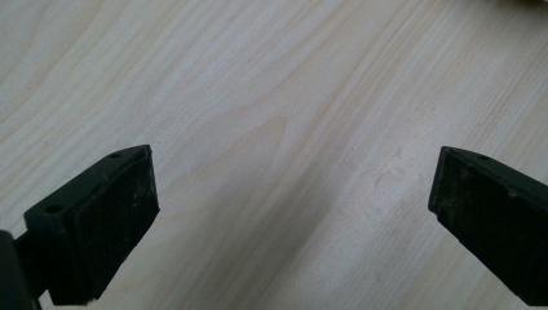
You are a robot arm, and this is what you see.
> Tell me the distance between the camera and pixel (137, 83).
5.8 inches
> Depth estimate for pixel (208, 287), please.
5.4 inches
> what's the gap in depth from pixel (115, 224) to pixel (250, 256)
2.8 inches
> Distance of pixel (527, 159) from camera < 12 inches?
yes
> What depth does the camera see pixel (164, 196) at?
5.5 inches
> Find the distance between pixel (115, 224) and pixel (140, 21).
5.0 inches
> Measure how far pixel (250, 256) and pixel (137, 83) are from each other.
4.2 inches
